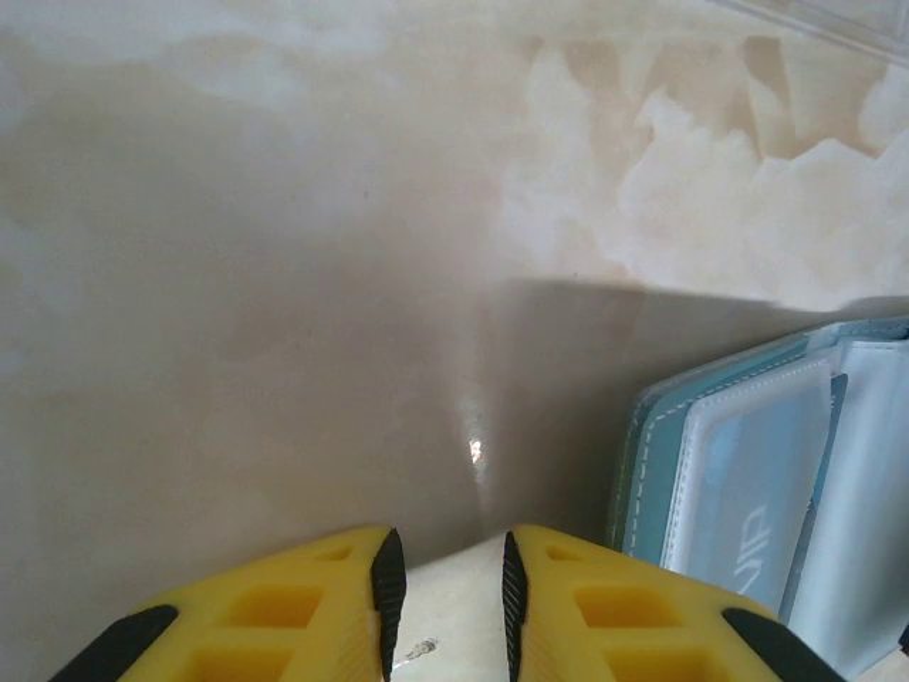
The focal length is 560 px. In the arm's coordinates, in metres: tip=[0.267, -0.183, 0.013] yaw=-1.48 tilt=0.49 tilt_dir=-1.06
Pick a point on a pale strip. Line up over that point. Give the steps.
Pale strip: pixel (433, 642)
Going straight down, the gripper lands at: (444, 542)
Gap right in the image ≈ -0.002 m
Gap up in the image ≈ -0.021 m
Image right, in the arm's axes = (cos(yaw), sin(yaw)) = (cos(-1.48), sin(-1.48)) = (0.091, -0.996)
Image up, in the arm's axes = (-sin(yaw), cos(yaw)) = (0.996, 0.091)
Move = gap right × image right + gap up × image up = -0.002 × (0.091, -0.996) + (-0.021) × (0.996, 0.091) = (-0.021, 0.000) m
Goal = tip + move = (0.267, -0.183) + (-0.021, 0.000) = (0.246, -0.183) m
Length of the move = √((-0.021)² + 0.000²) = 0.021 m
Lined up before moving (within 0.02 m)? 0.021 ≥ 0.02, so no
